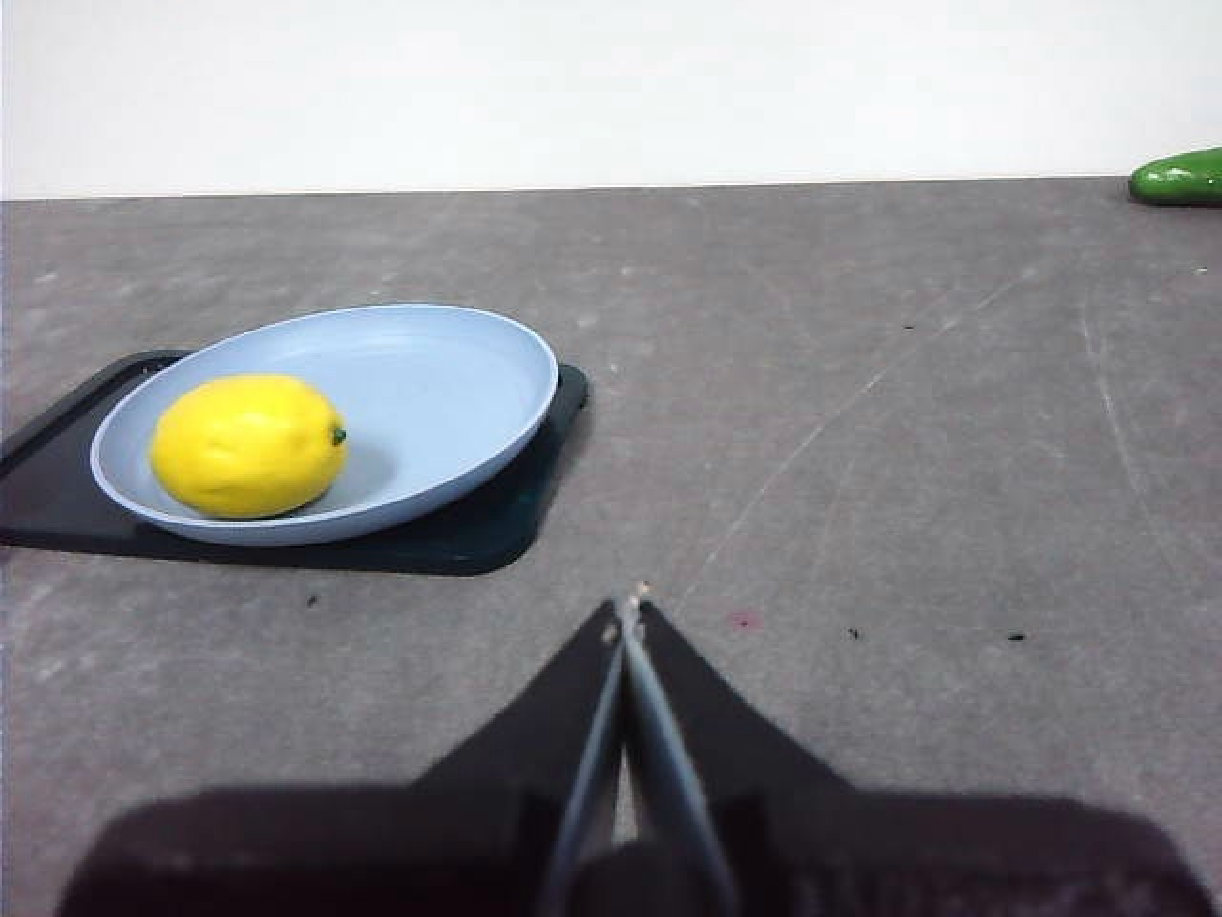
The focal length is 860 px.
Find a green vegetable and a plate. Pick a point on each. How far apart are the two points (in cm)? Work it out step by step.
Green vegetable: at (1186, 180), depth ≈ 62.0 cm
Plate: at (443, 390), depth ≈ 42.6 cm
Difference across the image ≈ 52.0 cm
Depth difference = 62.0 - 42.6 = 19.4 cm
Distance = √(difference across the image² + depth difference²) = √(52.0² + 19.4²) = 55.5 cm
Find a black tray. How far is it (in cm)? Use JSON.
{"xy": [52, 505], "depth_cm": 37.5}
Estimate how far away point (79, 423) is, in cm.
43.7
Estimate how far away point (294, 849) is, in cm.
5.3
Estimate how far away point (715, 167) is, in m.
0.733
